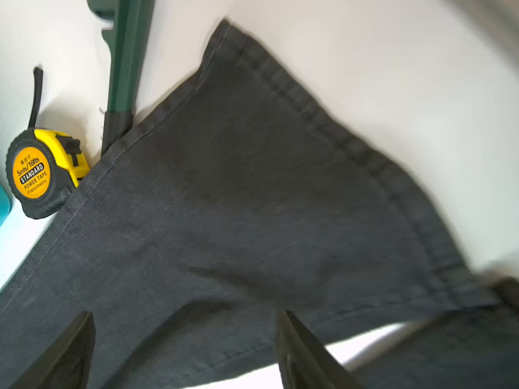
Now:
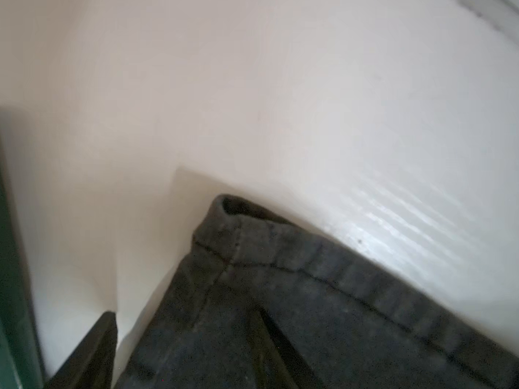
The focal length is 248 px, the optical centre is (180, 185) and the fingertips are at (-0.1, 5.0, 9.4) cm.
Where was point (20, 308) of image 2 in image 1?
[140, 57]
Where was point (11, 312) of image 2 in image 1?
[136, 60]
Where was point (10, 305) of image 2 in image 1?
[137, 57]
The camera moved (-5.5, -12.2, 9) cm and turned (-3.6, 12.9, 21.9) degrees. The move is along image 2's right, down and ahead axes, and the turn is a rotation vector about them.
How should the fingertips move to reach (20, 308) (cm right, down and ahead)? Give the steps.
Match in image 1: (140, 57)
Lens distortion: small, but non-square pixels can throw off triangulation
Estimated depth: about 9.5 cm
Right of the camera: about -6.2 cm
Down from the camera: about 4.5 cm
Offset = (right, down, depth) - fingertips = (-6.2, 4.5, 9.5) - (-0.1, 5.0, 9.4) = (-6.1, -0.5, 0.1) cm
Would the fingertips close on that exact spot? no
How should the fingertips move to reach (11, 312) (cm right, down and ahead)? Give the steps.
Match in image 1: (136, 60)
Lens distortion: small, but non-square pixels can throw off triangulation
Estimated depth: about 9.2 cm
Right of the camera: about -6.3 cm
Down from the camera: about 4.4 cm
Offset = (right, down, depth) - fingertips = (-6.3, 4.4, 9.2) - (-0.1, 5.0, 9.4) = (-6.2, -0.6, -0.2) cm
Would the fingertips close on that exact spot? no
